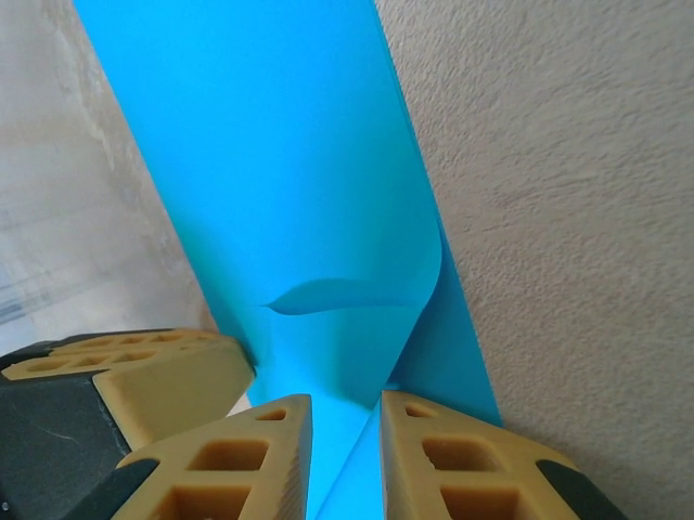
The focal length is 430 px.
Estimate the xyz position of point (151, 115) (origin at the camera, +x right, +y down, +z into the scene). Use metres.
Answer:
(-0.056, -0.042, 0.124)

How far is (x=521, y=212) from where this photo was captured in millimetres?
61

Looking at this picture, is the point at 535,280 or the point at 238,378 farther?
the point at 238,378

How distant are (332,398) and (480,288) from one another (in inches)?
2.24

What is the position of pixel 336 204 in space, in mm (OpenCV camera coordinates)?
(-2, -11, 85)

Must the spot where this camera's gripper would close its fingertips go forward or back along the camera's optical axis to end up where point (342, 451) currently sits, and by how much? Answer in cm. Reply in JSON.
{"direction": "forward", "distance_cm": 2.2}

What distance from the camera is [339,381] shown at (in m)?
0.105

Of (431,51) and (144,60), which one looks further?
(144,60)

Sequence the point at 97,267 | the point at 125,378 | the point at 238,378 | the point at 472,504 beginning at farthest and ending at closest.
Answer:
the point at 97,267 → the point at 238,378 → the point at 125,378 → the point at 472,504

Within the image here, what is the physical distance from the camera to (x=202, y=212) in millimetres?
124

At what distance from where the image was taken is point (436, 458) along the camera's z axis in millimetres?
73

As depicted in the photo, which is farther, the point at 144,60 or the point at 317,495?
the point at 317,495

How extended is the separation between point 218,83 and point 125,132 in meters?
0.061

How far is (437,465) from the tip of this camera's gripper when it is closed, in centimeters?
2.6

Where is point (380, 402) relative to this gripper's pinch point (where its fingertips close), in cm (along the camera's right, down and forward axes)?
(0.7, -0.1, 0.2)

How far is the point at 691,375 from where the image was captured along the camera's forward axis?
0.054 meters

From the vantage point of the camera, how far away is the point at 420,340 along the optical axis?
83mm

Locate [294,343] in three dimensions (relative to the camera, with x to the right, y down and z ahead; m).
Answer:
(-0.013, 0.023, 0.114)

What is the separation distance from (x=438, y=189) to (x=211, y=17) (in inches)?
2.48

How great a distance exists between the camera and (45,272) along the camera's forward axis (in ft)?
1.109

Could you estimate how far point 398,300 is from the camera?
8.2 centimetres

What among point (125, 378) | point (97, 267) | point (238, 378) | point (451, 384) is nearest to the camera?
point (451, 384)

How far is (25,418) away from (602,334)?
4.90 inches

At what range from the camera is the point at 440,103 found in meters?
0.063

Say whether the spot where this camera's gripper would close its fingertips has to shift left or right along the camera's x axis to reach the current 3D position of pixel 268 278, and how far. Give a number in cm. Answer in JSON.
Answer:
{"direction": "left", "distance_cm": 2.1}

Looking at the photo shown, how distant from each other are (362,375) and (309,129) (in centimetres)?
5.5

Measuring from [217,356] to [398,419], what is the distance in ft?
0.223
